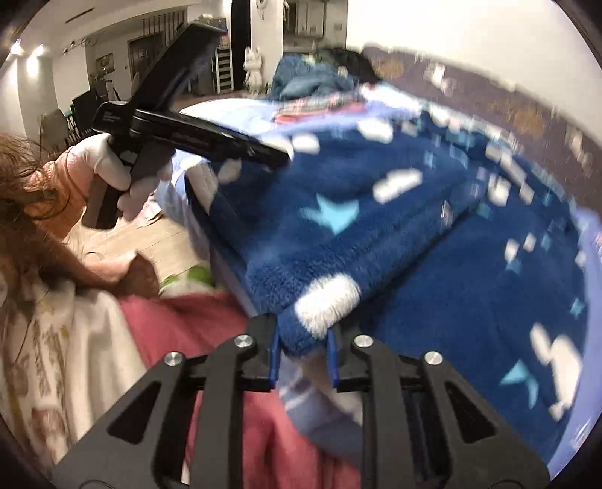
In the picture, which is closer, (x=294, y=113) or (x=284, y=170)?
(x=284, y=170)

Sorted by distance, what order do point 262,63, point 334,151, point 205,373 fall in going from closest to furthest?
point 205,373
point 334,151
point 262,63

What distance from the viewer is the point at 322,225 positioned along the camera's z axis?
6.04 inches

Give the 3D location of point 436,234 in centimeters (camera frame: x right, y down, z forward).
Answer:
(9.9, -0.2, 14.9)

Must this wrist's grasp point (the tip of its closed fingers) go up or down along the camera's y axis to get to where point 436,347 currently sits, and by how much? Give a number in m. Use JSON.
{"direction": "down", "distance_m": 0.020}

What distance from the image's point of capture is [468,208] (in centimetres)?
17.6

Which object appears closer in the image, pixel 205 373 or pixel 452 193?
pixel 205 373

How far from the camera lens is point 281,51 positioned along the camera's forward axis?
7.704 ft

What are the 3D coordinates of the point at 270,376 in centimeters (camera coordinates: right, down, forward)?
(-1.0, 4.6, 6.6)

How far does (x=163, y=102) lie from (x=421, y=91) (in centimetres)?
140.1

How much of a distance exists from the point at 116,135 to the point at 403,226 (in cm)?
21.9

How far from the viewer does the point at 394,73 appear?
44.70 inches

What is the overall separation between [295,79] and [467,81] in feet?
3.36

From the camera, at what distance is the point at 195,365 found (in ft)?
0.23

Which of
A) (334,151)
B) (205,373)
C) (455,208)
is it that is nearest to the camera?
(205,373)

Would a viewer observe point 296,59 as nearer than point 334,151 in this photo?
No

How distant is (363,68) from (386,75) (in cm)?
17.7

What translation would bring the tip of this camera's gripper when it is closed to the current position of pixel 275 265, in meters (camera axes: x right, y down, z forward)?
(-0.015, -0.022, -0.004)

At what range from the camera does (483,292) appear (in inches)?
4.46

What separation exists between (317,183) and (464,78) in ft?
4.84

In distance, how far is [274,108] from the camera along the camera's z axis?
790 millimetres

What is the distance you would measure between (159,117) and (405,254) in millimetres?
185

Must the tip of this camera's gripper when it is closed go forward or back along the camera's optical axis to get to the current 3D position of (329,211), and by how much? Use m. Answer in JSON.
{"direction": "forward", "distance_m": 0.037}

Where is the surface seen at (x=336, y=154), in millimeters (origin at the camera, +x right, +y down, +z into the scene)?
(36, -85, 225)

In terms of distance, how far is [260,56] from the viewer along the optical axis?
2.56 metres

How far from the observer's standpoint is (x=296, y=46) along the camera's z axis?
2.79 metres

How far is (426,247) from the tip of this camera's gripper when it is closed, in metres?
0.09
